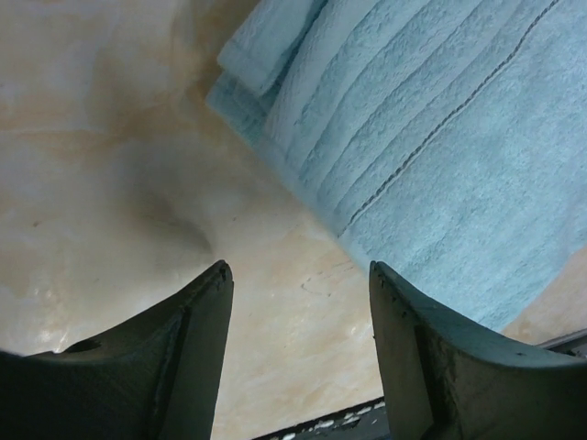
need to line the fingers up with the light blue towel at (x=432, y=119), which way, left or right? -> Right
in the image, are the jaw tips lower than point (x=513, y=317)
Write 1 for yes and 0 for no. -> 0
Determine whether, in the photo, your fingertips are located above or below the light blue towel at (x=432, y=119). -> Below
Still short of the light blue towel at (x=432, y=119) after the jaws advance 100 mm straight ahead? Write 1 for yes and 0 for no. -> 0
